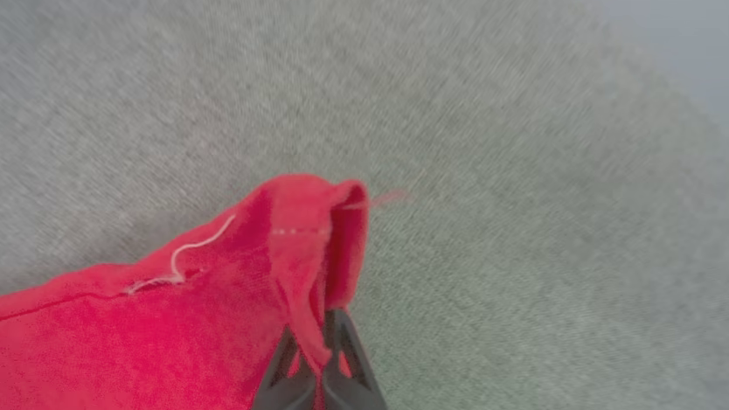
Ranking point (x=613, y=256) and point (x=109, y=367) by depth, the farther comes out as point (x=613, y=256).
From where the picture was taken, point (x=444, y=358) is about 14.3 centimetres away.
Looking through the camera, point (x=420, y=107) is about 15.1 centimetres away.
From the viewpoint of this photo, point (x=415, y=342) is 14.2 centimetres away.
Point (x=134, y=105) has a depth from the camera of 13.4 centimetres.
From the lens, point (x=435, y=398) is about 14.2 centimetres away.
